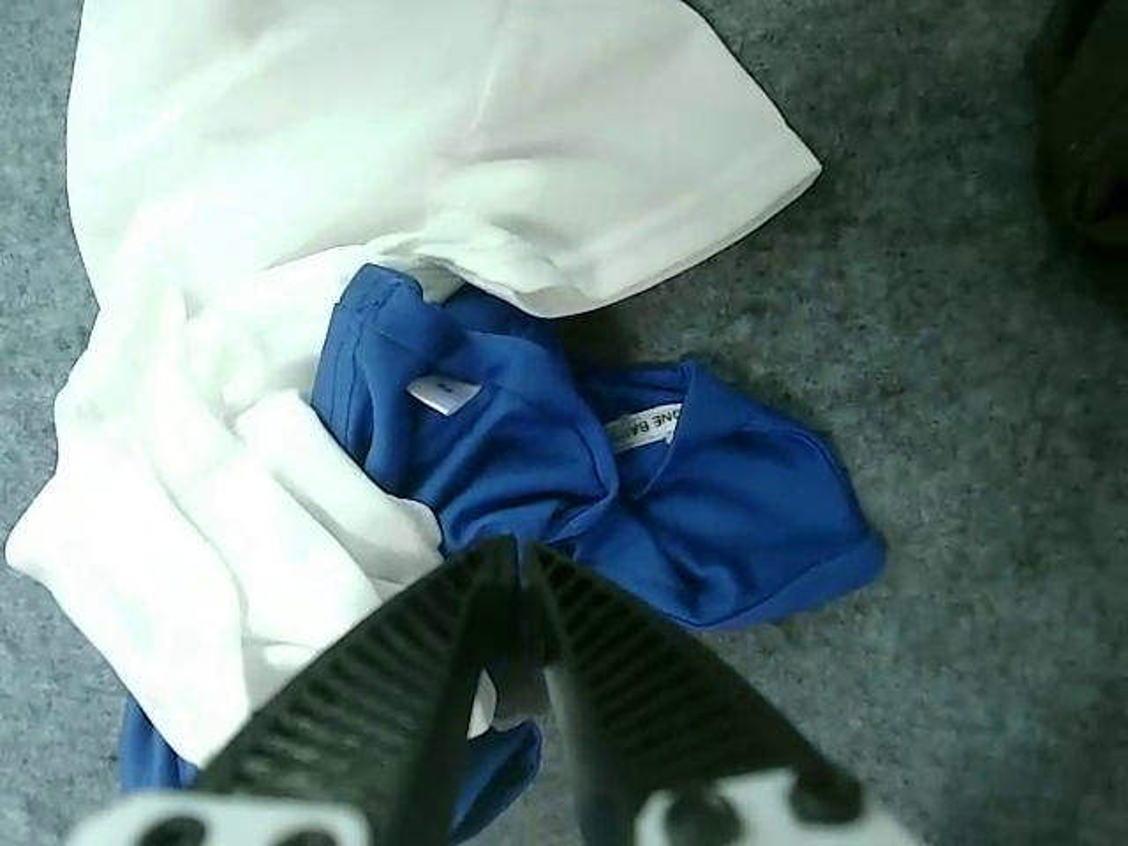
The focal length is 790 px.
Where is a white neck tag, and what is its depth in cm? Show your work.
Position in the image: (445, 395)
Opposite edges: (407, 387), (469, 401)
Size in pixels = sqrt((469 - 407)^2 + (401 - 387)^2) = 64 px
Real size: about 1.6 cm
Distance from the camera = focal length * real size / size in pixels = 790 * 1.6 / 64 = 19.8 cm
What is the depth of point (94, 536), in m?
0.206
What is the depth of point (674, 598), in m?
0.222
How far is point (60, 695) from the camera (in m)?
0.297
